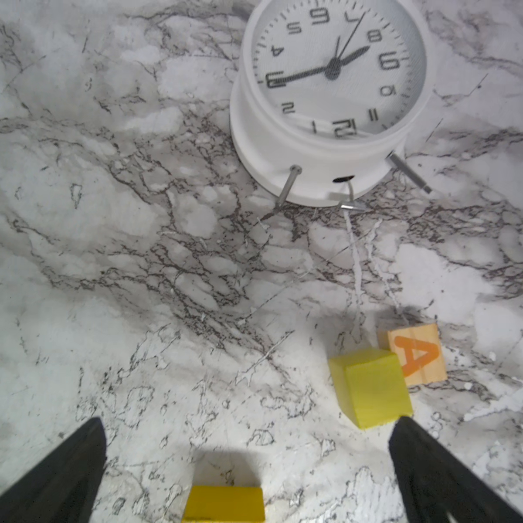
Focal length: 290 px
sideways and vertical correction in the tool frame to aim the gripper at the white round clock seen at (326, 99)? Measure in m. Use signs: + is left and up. -0.046, 0.093
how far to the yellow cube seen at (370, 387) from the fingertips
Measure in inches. 3.4
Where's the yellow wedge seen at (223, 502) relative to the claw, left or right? left
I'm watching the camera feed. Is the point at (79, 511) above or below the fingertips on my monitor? below
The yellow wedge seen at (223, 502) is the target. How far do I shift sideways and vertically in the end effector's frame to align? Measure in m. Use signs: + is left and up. 0.011, -0.086
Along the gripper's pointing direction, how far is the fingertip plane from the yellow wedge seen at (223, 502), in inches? 1.0
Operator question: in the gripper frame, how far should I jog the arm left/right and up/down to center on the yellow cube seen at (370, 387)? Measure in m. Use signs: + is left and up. -0.065, -0.031
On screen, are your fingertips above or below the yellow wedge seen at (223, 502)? above
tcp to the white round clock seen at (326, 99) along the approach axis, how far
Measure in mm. 117
